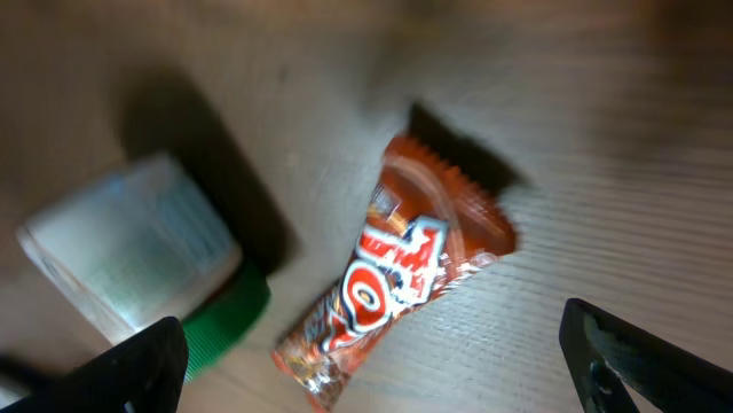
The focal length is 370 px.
Query: Tell the distance of the fingers tips to the snack wrapper. Reply in plain English.
Result: About 43mm.
